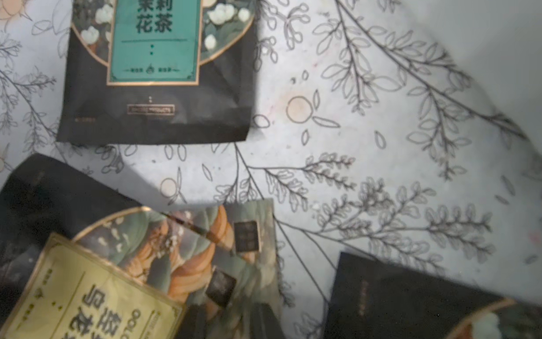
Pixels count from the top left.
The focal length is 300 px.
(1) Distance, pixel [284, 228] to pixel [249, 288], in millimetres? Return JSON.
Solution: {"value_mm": 22}
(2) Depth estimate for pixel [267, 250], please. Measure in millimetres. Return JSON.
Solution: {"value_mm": 103}
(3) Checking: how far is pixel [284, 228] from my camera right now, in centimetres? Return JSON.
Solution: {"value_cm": 10.4}
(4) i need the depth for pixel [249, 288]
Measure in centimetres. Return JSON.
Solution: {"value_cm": 10.0}
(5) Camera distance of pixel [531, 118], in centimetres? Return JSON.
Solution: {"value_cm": 8.7}
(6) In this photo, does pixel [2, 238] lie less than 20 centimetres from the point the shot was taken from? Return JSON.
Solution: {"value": true}
